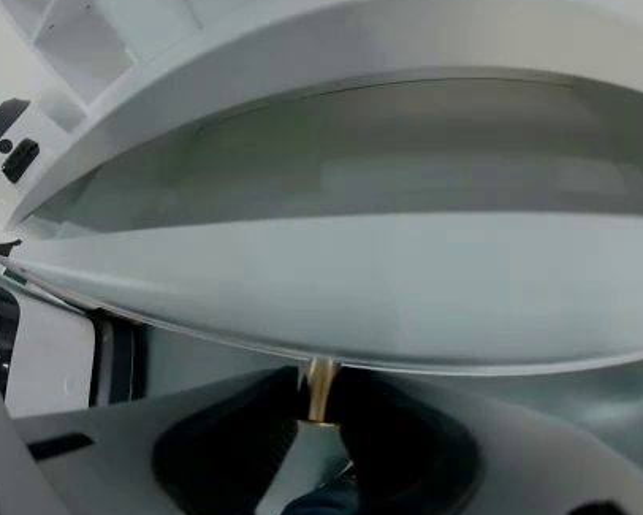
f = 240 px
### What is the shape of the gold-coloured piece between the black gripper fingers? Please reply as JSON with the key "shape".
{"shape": "cylindrical"}

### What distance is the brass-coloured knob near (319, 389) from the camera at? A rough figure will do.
9 centimetres.

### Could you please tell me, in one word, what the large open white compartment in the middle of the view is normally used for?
Storage

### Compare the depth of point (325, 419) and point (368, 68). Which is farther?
Point (325, 419).

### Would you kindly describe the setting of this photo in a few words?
Indoors, at pale furniture

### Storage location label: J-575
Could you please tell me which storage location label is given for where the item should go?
The item should go to the storage location labelled J-575.

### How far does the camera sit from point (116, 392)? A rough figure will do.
77 centimetres.

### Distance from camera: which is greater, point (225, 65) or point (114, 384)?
Point (114, 384).

